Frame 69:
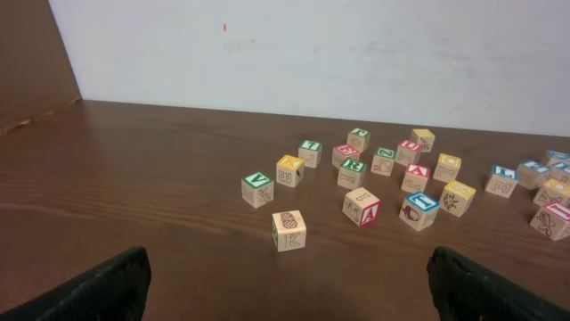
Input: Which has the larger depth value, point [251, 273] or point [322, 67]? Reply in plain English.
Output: Comparing how far point [251, 273] and point [322, 67] are from the camera, the farther is point [322, 67].
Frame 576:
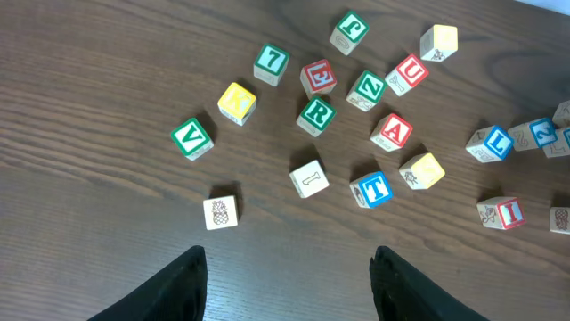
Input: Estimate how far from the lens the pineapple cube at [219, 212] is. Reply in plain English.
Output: In this image, the depth of the pineapple cube at [219, 212] is roughly 286 millimetres.
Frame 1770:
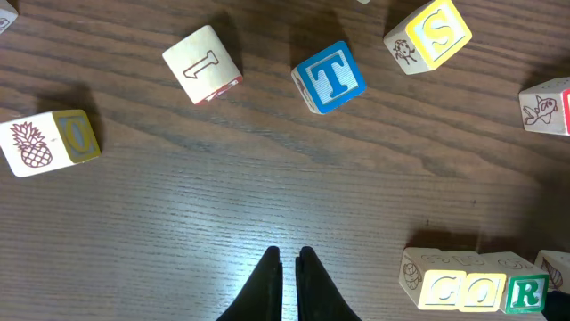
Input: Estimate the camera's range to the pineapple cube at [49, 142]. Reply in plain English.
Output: The camera sees the pineapple cube at [49, 142] at a depth of 150 millimetres.
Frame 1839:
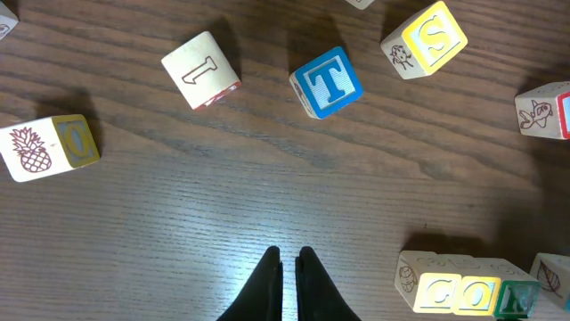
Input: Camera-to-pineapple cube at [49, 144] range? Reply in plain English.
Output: The estimated depth of the pineapple cube at [49, 144] from the camera is 151 millimetres.
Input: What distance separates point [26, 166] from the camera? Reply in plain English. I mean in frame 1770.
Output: The depth of point [26, 166] is 152 millimetres.
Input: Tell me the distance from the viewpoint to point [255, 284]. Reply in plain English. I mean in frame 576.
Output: Point [255, 284] is at a depth of 310 millimetres.
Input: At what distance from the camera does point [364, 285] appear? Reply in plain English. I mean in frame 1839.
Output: Seen from the camera, point [364, 285] lies at a depth of 221 millimetres.
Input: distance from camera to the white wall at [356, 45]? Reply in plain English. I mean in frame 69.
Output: Looking through the camera, the white wall at [356, 45] is about 538 millimetres away.
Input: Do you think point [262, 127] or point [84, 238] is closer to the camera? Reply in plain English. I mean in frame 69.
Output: Out of point [262, 127] and point [84, 238], closest to the camera is point [84, 238].
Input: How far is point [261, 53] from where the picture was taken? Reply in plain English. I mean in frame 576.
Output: Along the camera's viewing axis, point [261, 53] is 311 millimetres out.
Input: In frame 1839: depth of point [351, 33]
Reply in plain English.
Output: Point [351, 33] is at a depth of 184 millimetres.
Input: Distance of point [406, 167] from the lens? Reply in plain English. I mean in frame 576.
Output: The distance from the camera to point [406, 167] is 326 millimetres.
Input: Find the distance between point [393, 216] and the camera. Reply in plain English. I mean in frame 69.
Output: From where the picture was taken, point [393, 216] is about 359 millimetres away.
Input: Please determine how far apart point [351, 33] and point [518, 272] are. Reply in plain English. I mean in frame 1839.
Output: Measured point to point, point [351, 33] and point [518, 272] are 205 millimetres apart.
